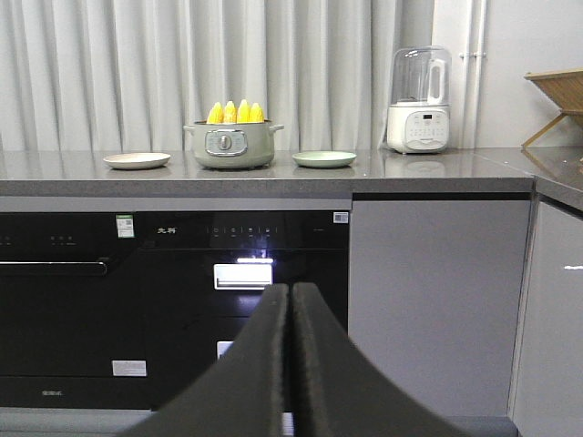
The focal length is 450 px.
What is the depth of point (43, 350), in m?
1.34
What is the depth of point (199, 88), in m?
1.76
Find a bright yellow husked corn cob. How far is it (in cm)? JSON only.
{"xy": [231, 114], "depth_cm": 143.8}
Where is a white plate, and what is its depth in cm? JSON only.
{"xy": [339, 161], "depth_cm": 131.6}
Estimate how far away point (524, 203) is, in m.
1.18
